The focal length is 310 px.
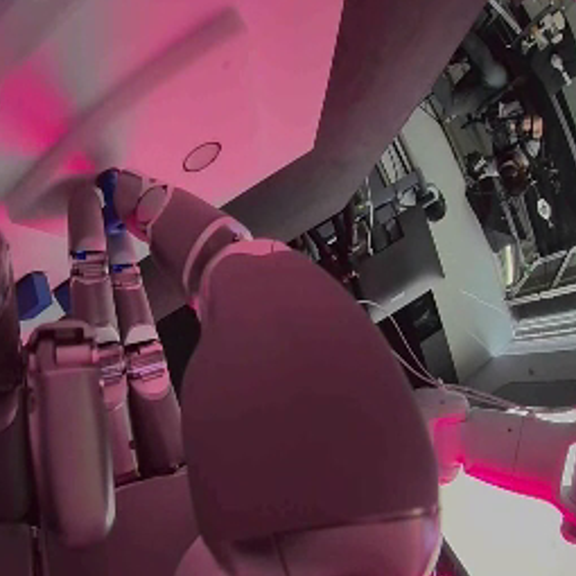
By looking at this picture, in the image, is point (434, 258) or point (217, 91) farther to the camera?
point (434, 258)

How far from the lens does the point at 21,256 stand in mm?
113

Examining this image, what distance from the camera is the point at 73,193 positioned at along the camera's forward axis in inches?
4.05

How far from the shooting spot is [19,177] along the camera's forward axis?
0.261 ft

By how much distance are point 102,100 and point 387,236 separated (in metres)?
1.615

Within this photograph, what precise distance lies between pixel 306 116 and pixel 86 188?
0.144 metres

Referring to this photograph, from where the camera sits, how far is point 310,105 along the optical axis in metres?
0.182

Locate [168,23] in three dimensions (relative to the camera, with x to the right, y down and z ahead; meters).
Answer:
(-0.032, -0.067, 0.075)

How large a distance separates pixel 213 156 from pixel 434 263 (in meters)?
1.605

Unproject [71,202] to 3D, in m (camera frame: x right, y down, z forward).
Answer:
(-0.088, -0.030, 0.102)

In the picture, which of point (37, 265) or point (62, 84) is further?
point (37, 265)

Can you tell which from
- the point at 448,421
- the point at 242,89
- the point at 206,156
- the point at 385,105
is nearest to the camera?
the point at 242,89

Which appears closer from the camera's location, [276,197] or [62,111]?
[62,111]

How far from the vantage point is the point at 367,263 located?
1.587 m

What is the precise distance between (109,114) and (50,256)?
9.3cm

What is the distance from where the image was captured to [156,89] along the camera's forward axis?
8.9 centimetres

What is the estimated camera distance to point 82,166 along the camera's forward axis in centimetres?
9.4

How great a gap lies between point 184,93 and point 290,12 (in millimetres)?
50

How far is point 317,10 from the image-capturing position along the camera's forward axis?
110mm

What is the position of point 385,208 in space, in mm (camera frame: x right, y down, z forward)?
(518, -324, 1576)

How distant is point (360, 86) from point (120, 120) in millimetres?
179

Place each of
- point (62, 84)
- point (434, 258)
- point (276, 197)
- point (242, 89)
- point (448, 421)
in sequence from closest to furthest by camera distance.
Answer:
point (62, 84) → point (242, 89) → point (276, 197) → point (448, 421) → point (434, 258)

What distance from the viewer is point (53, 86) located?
2.51 inches
